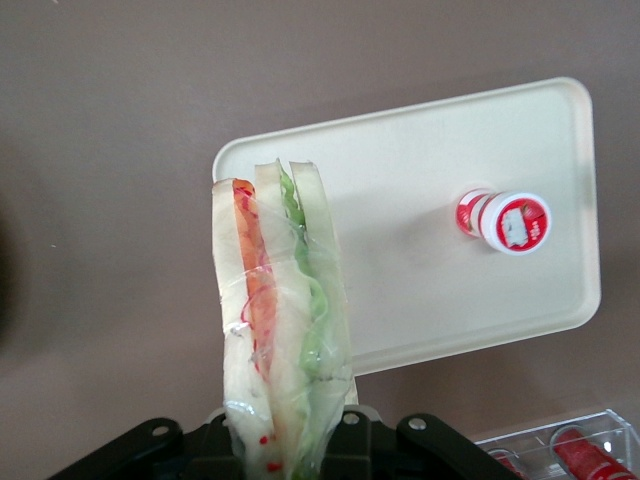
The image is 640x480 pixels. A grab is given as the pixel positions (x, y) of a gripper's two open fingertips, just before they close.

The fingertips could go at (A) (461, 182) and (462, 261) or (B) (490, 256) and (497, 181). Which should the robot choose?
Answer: B

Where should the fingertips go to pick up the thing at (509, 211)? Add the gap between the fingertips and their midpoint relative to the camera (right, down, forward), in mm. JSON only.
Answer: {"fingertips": [[491, 259], [517, 179]], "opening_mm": 75, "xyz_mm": [164, -23, 350]}

